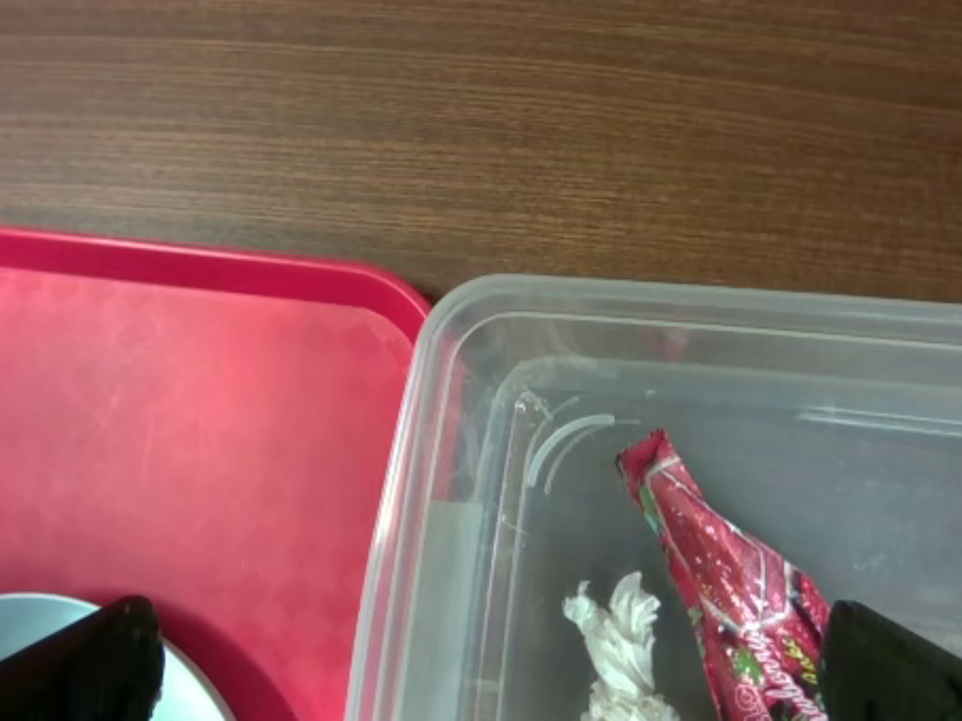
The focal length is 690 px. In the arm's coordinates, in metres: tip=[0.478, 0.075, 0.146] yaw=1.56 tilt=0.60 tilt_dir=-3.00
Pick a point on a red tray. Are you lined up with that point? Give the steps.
Red tray: pixel (107, 403)
Where the gripper would land, going straight down: (534, 549)
Gap right in the picture ≈ -0.172 m
Gap up in the picture ≈ 0.052 m
Picture right, in the arm's axes = (cos(yaw), sin(yaw)) = (cos(1.56), sin(1.56)) = (0.011, 1.000)
Picture up, in the arm's axes = (-sin(yaw), cos(yaw)) = (-1.000, 0.011)
Move = gap right · picture right + gap up · picture up = -0.172 · (0.011, 1.000) + 0.052 · (-1.000, 0.011) = (-0.054, -0.171) m
Goal = tip + move = (0.478, 0.075) + (-0.054, -0.171) = (0.424, -0.096) m
Length of the move = √((-0.054)² + (-0.171)²) = 0.179 m
Lined up (within 0.02 m)? 0.179 ≥ 0.02, so no
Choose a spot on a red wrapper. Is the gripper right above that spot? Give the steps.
Red wrapper: pixel (757, 605)
Where the gripper would land, going straight down: (534, 549)
Gap right in the picture ≈ 0.070 m
Gap up in the picture ≈ -0.014 m
Picture right, in the arm's axes = (cos(yaw), sin(yaw)) = (cos(1.56), sin(1.56)) = (0.011, 1.000)
Picture up, in the arm's axes = (-sin(yaw), cos(yaw)) = (-1.000, 0.011)
Move = gap right · picture right + gap up · picture up = 0.070 · (0.011, 1.000) + (-0.014) · (-1.000, 0.011) = (0.015, 0.070) m
Goal = tip + move = (0.478, 0.075) + (0.015, 0.070) = (0.493, 0.145) m
Length of the move = √(0.015² + 0.070²) = 0.072 m
Lined up (within 0.02 m)? 0.072 ≥ 0.02, so no
